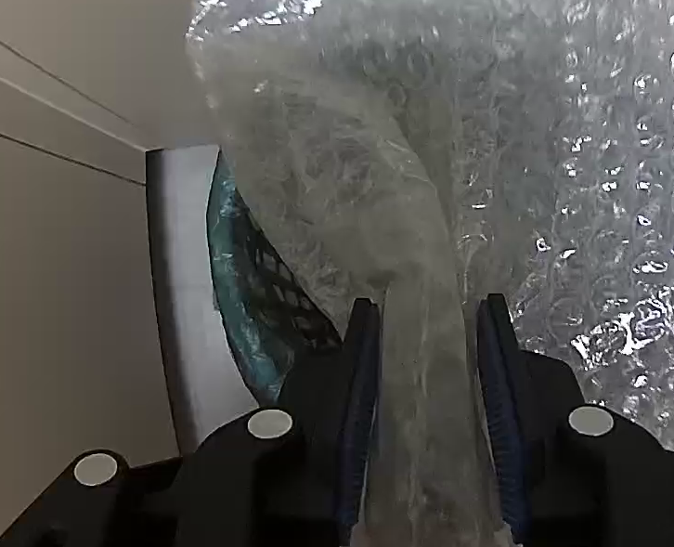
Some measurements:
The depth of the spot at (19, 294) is 0.397m.
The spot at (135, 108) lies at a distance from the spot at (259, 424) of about 0.400m.
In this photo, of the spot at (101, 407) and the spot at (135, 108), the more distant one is the spot at (101, 407).
